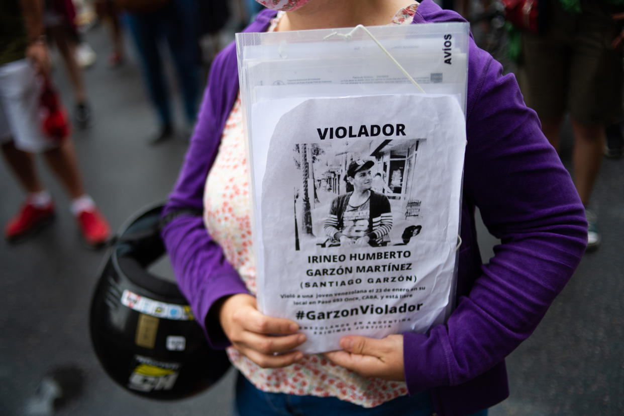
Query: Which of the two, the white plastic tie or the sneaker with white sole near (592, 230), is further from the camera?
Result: sneaker with white sole
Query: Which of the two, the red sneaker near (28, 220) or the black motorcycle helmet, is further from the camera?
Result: red sneaker
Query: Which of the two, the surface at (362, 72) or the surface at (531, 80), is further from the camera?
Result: surface at (531, 80)
